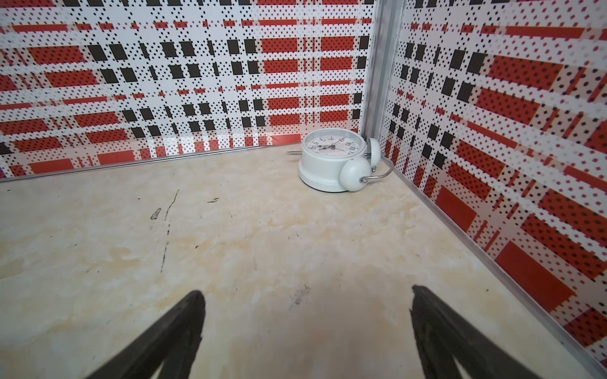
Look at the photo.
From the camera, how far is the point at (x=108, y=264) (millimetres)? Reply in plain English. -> The camera sees the point at (x=108, y=264) at a depth of 242 mm.
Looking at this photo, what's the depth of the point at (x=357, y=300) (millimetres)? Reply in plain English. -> The z-distance from the camera to the point at (x=357, y=300) is 211 mm.
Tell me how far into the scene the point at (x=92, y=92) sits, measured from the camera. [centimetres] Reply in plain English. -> The estimated depth of the point at (x=92, y=92) from the camera is 38.5 cm.
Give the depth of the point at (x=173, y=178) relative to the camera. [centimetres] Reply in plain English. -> From the viewpoint of this photo, the point at (x=173, y=178) is 37.3 cm away.
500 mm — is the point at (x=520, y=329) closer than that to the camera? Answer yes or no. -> Yes.
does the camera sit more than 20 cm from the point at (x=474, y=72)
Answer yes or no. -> Yes.
